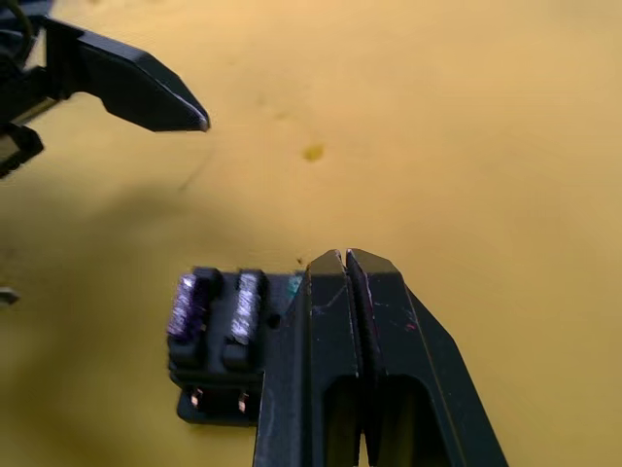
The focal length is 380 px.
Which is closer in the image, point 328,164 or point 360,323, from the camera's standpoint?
point 360,323

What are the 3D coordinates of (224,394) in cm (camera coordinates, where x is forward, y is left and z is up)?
(12.0, 2.7, -5.1)

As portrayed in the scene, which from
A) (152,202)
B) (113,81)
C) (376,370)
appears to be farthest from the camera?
(152,202)

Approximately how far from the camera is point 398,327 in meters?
0.067

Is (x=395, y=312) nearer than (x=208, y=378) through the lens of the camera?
Yes

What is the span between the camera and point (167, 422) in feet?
0.416

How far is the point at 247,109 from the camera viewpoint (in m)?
0.220

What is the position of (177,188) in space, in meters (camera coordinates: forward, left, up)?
(0.188, 0.066, 0.022)

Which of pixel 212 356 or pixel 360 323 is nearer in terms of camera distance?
pixel 360 323

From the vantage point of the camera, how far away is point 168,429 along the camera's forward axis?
12.5 cm

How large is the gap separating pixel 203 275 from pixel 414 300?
0.076 metres

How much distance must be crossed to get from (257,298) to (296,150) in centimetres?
9.8

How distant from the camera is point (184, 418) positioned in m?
0.122

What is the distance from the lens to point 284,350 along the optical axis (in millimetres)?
65

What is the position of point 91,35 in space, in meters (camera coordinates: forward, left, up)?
(0.141, 0.082, 0.073)

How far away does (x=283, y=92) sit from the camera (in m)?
0.225

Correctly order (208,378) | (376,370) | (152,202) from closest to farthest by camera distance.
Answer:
(376,370) → (208,378) → (152,202)

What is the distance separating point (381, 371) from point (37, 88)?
0.168m

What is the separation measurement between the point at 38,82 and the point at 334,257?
0.139 meters

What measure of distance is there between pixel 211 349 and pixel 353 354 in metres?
0.067

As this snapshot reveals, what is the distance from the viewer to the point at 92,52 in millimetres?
137

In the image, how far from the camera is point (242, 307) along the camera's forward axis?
11.5cm

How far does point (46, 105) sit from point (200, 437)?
143 mm
